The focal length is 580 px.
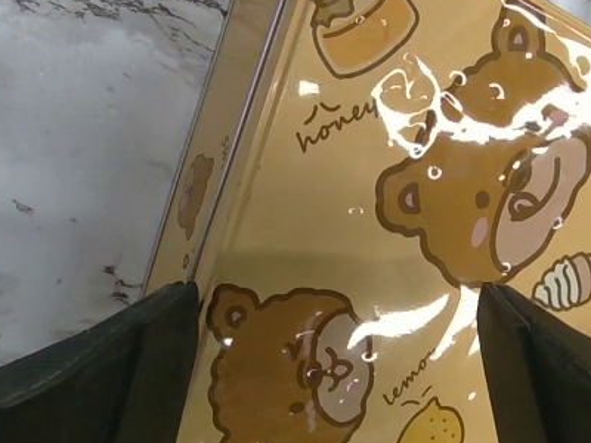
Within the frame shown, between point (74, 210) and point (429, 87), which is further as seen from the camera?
point (74, 210)

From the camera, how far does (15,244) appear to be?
18.8cm

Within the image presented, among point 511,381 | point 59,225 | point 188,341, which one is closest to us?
point 511,381

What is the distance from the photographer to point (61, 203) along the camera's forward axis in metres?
0.191

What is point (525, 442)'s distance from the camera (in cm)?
10.5

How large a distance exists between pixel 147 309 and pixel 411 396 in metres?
0.099

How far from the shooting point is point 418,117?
161 millimetres

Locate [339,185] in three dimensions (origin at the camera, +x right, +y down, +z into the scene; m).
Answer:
(0.012, -0.010, 0.158)

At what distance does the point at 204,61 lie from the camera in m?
0.201

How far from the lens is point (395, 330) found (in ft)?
0.581

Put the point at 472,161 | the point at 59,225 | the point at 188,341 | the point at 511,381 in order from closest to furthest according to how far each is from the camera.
the point at 511,381
the point at 188,341
the point at 472,161
the point at 59,225

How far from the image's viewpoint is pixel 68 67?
0.601ft

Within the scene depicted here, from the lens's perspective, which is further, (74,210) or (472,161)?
(74,210)

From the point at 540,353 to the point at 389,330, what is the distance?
0.271 ft

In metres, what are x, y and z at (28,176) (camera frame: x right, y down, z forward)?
(-0.080, -0.014, 0.185)

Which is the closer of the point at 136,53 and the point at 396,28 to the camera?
the point at 396,28

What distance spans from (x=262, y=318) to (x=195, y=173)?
0.170 feet

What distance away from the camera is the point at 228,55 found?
183 millimetres

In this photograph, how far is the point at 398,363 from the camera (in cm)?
18.0

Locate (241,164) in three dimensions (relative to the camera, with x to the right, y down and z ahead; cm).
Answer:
(-1.3, -1.4, 14.9)

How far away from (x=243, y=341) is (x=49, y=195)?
80 mm

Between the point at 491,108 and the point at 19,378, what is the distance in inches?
5.50

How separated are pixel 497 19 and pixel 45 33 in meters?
0.133
